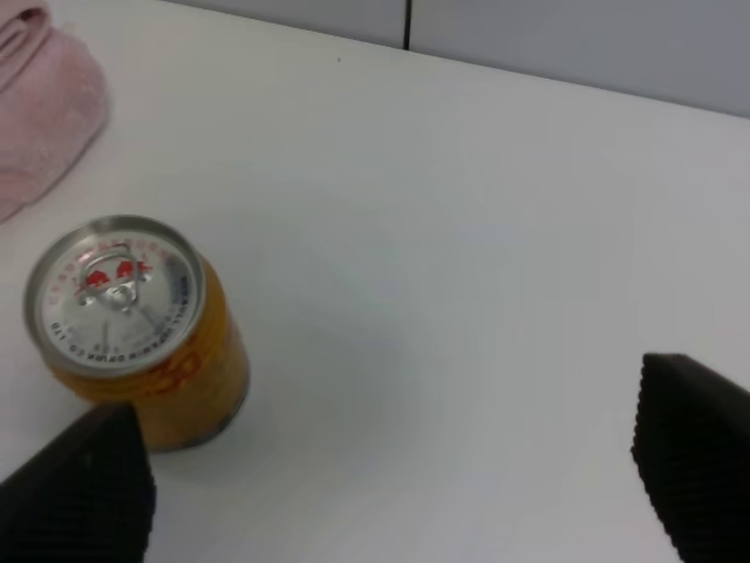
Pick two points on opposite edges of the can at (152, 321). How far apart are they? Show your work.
True size ≈ 5.8 cm
Endpoints: (80, 394), (210, 264)
Apparent size = √((210 - 80)² + (394 - 264)²) = 184 px
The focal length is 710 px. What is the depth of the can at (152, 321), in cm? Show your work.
Depth = focal length × true size / apparent size = 710 × 5.8 / 184 = 22.4 cm
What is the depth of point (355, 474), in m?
0.30
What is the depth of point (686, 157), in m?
0.38
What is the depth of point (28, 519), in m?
0.08
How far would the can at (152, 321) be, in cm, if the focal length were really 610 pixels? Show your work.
Depth = focal length × true size / apparent size = 610 × 5.8 / 184 = 19.2 cm
